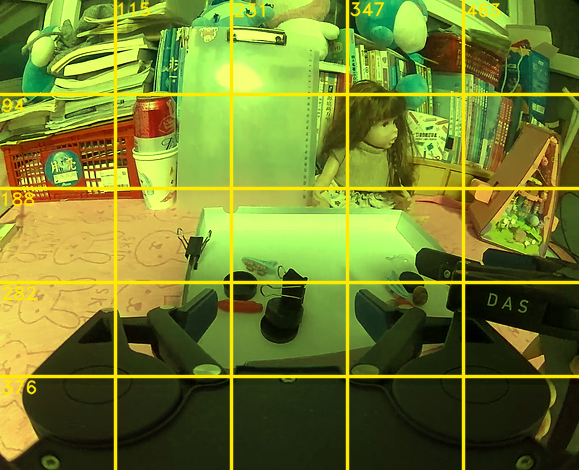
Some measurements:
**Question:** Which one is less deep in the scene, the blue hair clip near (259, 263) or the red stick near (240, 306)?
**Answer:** The red stick

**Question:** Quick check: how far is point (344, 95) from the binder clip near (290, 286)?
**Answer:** Roughly 31.6 cm

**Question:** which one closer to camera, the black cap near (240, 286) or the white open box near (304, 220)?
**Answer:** The black cap

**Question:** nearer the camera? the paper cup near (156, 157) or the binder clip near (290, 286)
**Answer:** The binder clip

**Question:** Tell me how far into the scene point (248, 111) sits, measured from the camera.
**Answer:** Roughly 39.4 cm

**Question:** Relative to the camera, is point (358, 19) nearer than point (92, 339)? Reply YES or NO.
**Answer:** NO

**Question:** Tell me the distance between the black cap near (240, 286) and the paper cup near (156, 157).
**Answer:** Roughly 23.5 cm

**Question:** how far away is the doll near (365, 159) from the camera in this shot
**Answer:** Roughly 41.6 cm

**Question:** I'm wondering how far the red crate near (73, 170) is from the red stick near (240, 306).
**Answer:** Roughly 42.9 cm

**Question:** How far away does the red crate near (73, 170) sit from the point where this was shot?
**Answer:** Roughly 38.0 cm

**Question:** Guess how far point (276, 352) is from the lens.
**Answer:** Roughly 20.4 cm

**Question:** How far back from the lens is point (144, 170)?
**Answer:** Roughly 35.7 cm

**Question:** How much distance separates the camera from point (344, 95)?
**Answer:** Roughly 38.9 cm

